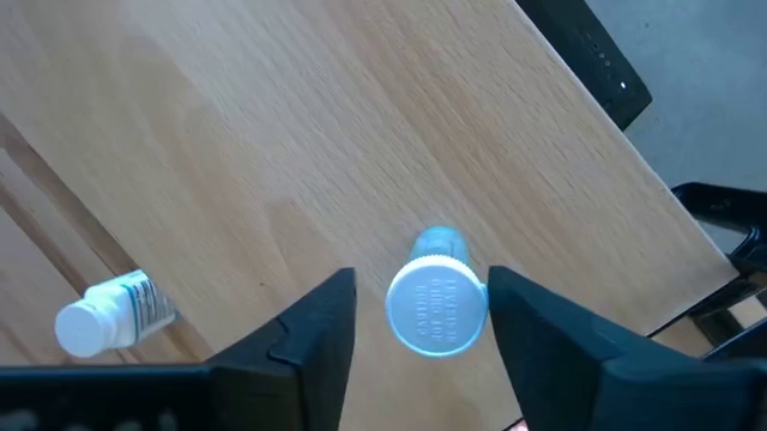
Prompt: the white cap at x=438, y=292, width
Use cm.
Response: 2.6 centimeters, roughly.

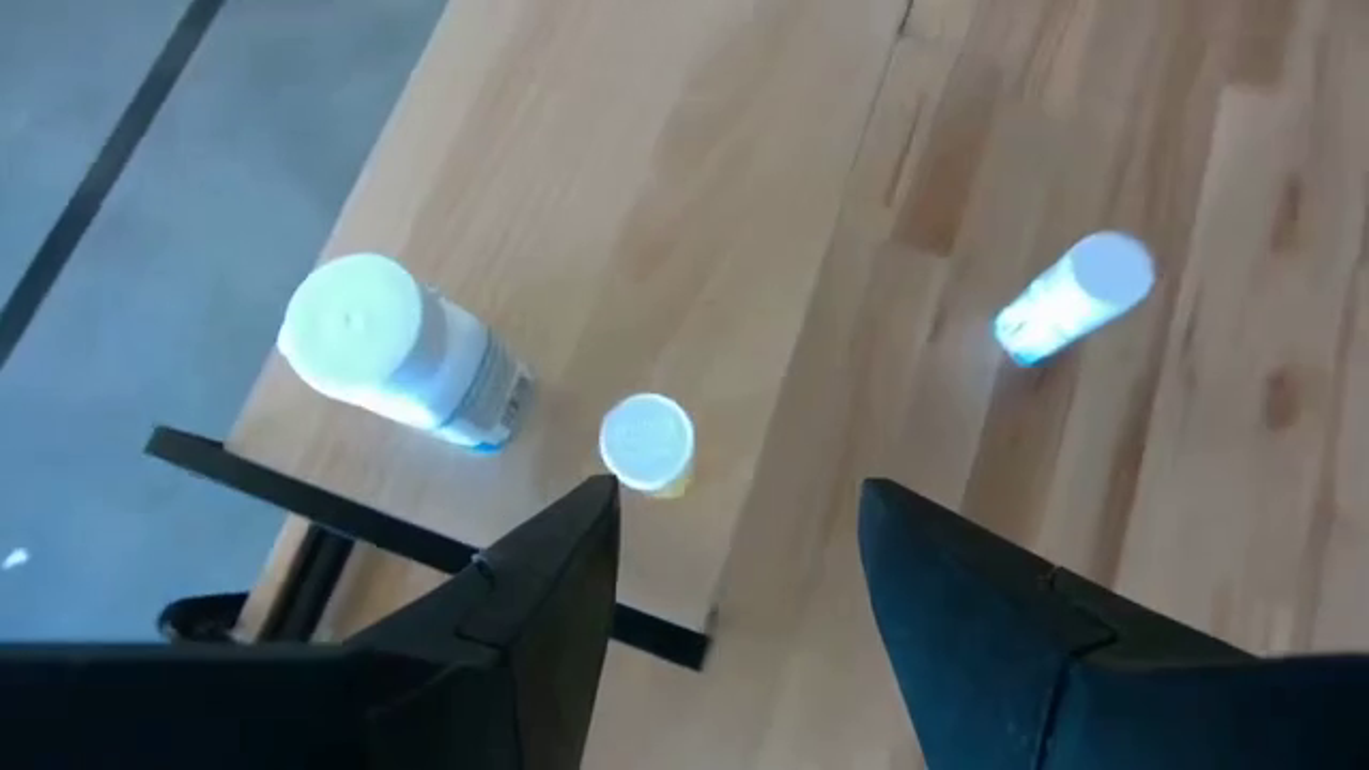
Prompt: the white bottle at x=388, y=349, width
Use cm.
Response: 3.7 centimeters, roughly.

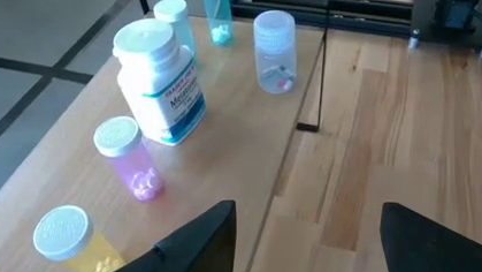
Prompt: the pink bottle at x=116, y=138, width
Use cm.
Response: 2.1 centimeters, roughly.

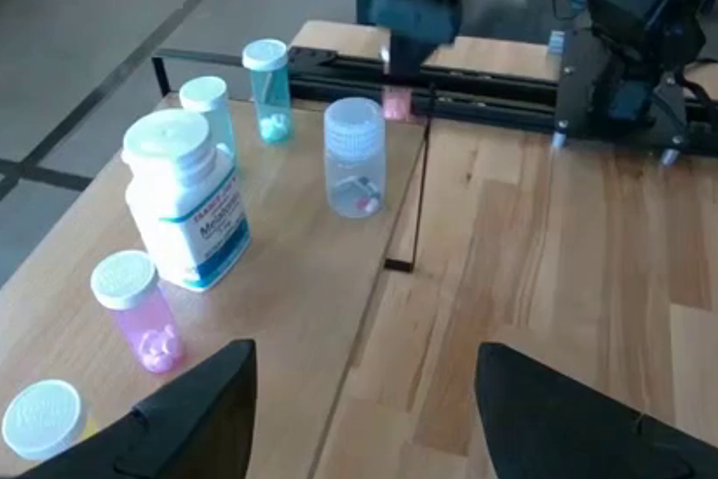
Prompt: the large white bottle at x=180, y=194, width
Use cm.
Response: 5.1 centimeters, roughly.

